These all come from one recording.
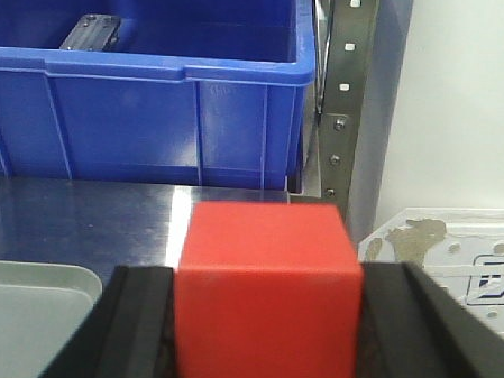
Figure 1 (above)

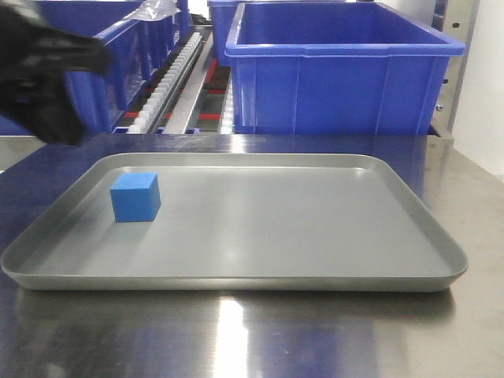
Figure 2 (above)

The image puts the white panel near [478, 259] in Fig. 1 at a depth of 0.866 m.
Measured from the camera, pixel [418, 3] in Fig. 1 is 0.632 m away.
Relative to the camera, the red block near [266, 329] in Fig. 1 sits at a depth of 0.105 m.
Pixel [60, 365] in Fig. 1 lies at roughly 0.085 m from the camera.
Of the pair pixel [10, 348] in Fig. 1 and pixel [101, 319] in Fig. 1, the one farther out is pixel [10, 348] in Fig. 1.
